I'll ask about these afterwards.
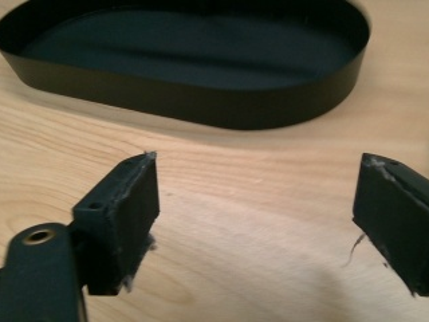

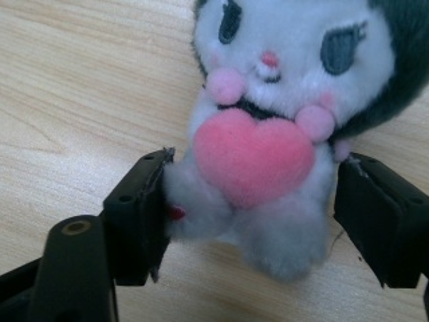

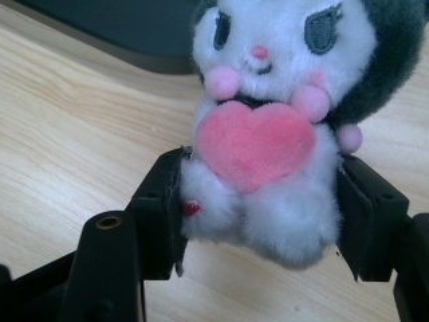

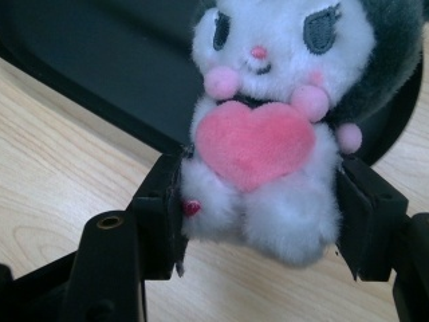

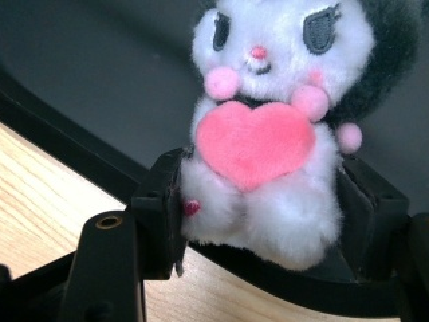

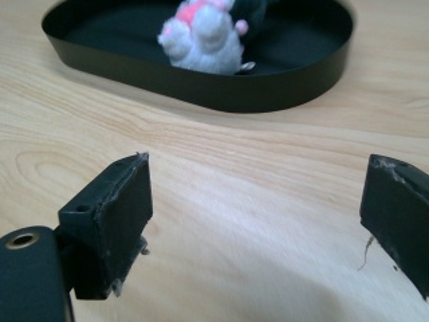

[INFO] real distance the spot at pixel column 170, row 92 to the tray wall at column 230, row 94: 5 centimetres
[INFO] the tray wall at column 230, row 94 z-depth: 19 centimetres
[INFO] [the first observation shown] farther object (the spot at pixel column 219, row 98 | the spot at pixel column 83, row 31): The spot at pixel column 83, row 31
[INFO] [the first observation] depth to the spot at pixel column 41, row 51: 27 centimetres
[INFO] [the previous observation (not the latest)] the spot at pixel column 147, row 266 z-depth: 8 centimetres
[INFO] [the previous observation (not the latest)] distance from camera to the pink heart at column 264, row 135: 8 centimetres
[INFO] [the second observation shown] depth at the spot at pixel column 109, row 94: 13 centimetres
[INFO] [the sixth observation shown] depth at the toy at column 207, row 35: 19 centimetres
